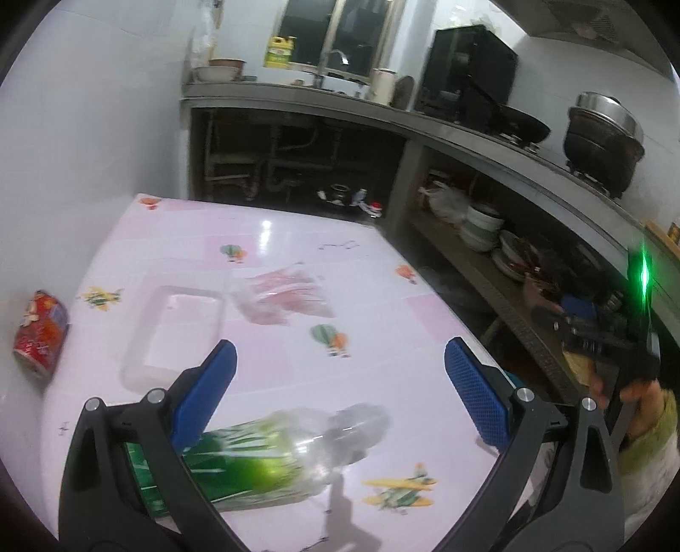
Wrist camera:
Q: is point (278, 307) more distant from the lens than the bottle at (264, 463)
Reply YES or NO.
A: YES
